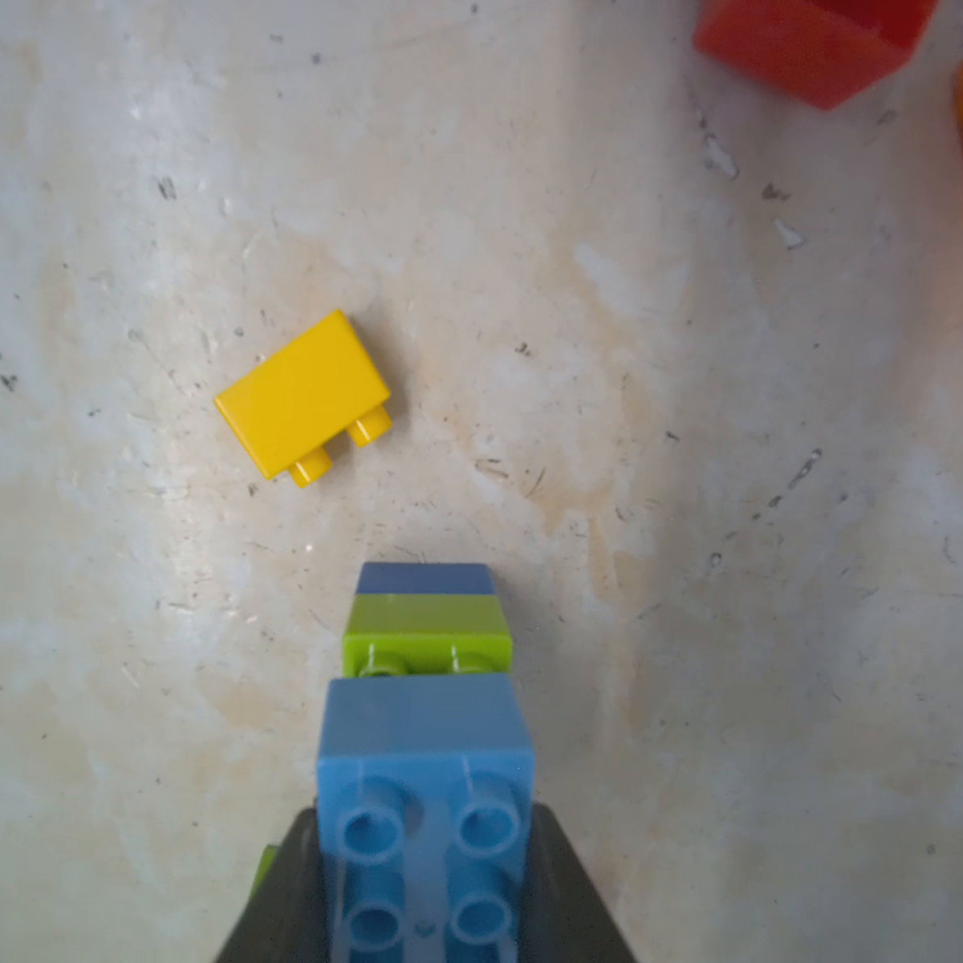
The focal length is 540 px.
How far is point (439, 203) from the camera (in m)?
0.116
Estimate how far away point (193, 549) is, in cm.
13.3
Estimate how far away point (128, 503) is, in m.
0.130
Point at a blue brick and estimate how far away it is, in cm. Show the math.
Location: (425, 760)
Opposite edges: (319, 821), (529, 816)
Span in pixels = sqrt((529 - 319)^2 + (821 - 816)^2) = 210 px
Actual span ≈ 3.1 cm
Distance from the camera = focal length * actual span / span in pixels = 540 * 3.1 / 210 = 8.0 cm
